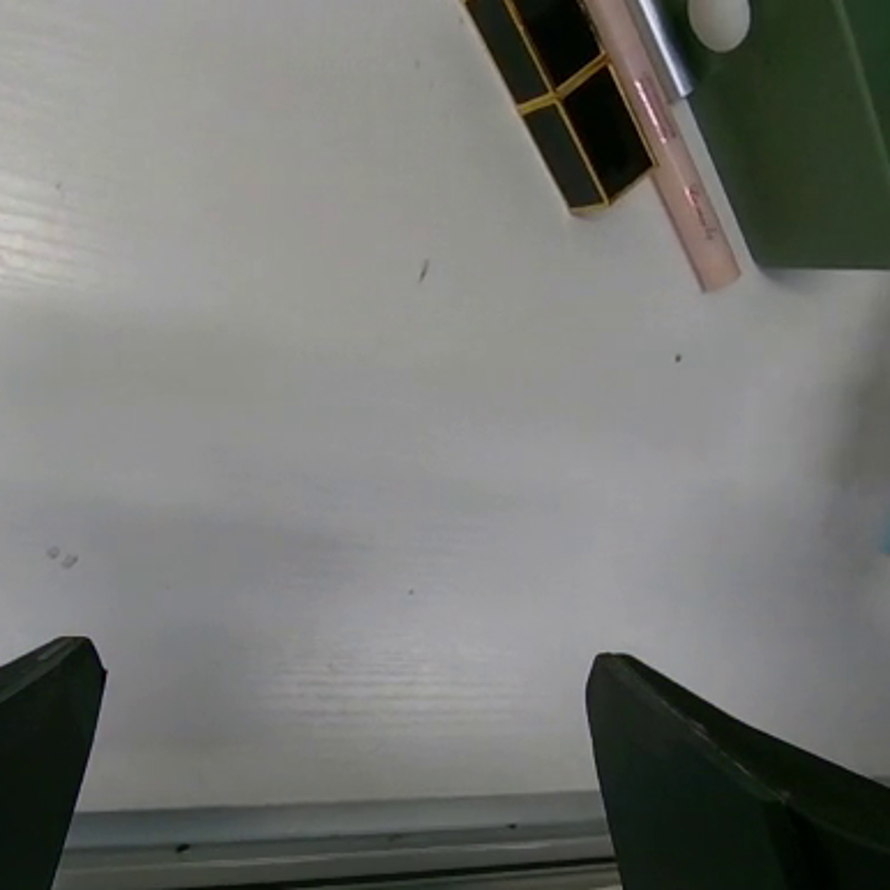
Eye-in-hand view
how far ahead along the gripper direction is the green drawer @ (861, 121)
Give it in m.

roughly 0.178 meters

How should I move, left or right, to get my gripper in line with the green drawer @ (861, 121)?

right

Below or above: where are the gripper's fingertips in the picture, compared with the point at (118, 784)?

above

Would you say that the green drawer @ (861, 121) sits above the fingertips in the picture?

yes

